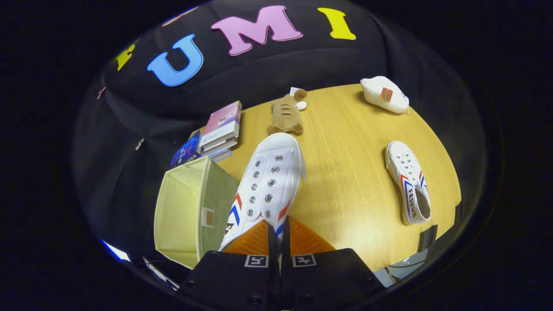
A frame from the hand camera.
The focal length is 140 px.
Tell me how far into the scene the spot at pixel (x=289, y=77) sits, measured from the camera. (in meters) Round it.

Its depth is about 0.58m.

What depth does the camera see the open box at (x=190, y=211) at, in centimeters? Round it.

35cm.

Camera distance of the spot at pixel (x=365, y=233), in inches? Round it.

It's 8in away.

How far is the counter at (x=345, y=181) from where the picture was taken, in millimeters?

308mm, roughly.

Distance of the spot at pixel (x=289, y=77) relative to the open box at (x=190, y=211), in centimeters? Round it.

approx 76cm

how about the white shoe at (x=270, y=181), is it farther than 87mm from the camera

yes

